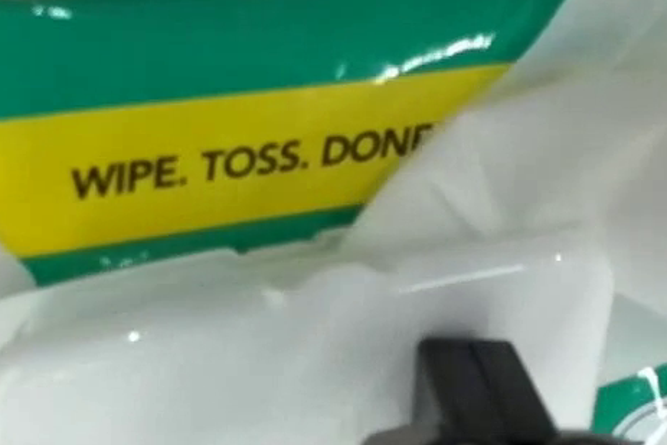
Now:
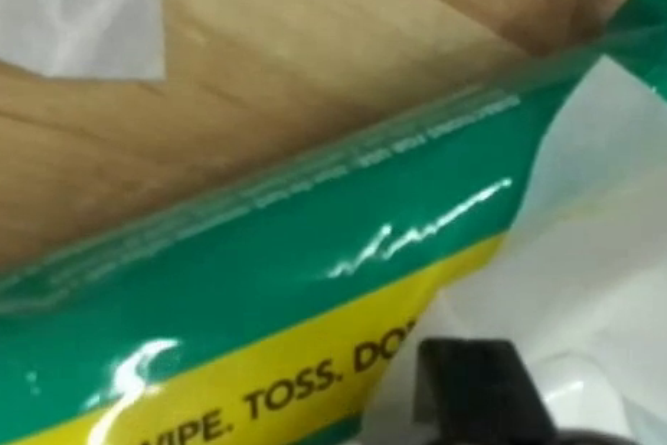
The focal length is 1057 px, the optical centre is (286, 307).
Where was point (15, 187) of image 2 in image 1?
out of view
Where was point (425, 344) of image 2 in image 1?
moved
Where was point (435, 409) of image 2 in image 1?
on the gripper
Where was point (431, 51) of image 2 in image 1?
out of view
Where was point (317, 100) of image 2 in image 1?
out of view
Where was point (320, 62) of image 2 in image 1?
out of view
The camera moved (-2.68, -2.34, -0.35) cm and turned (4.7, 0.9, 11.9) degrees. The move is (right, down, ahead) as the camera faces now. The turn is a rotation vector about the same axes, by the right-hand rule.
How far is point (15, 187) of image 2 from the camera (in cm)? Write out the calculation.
Match in image 1: out of view, so can't triangulate
Estimated depth ≈ 19.0 cm
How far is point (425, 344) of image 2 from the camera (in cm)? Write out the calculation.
Match in image 1: it moved, so can't triangulate
Estimated depth ≈ 16.5 cm
